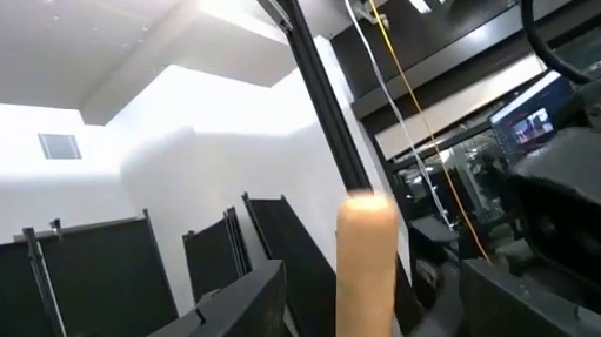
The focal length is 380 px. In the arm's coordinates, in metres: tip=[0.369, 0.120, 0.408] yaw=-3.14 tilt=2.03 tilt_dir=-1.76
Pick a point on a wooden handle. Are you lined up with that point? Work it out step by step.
Wooden handle: at (368, 223)
Spot straight below the gripper: (387, 290)
Error right in the image ≈ 0.001 m
Error up in the image ≈ -0.011 m (measured parallel to the ground, though from here the point appears above the landing spot)
Image right, in the arm's axes = (cos(yaw), sin(yaw)) = (cos(-3.14), sin(-3.14)) = (-1.000, -0.002)
Image up, in the arm's axes = (-sin(yaw), cos(yaw)) = (0.002, -1.000)
Move = error right × image right + error up × image up = 0.001 × (-1.000, -0.002) + (-0.011) × (0.002, -1.000) = (-0.001, 0.011) m
Target = tip + move = (0.369, 0.120) + (-0.001, 0.011) = (0.368, 0.131) m
Distance to move = √((-0.001)² + 0.011²) = 0.011 m
Lined up (within 0.02 m)? 0.011 < 0.02, so yes
